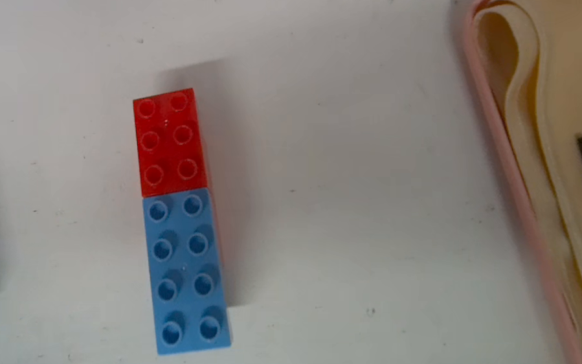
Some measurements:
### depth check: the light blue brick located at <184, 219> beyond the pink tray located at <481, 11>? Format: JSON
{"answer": false}

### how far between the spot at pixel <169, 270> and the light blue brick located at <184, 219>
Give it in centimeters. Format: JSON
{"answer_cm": 2}

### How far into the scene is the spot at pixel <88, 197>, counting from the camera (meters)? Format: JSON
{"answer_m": 0.23}

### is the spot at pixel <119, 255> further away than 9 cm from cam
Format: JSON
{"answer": true}

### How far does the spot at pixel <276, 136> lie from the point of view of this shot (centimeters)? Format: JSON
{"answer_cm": 25}

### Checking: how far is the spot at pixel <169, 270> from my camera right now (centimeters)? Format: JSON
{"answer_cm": 19}

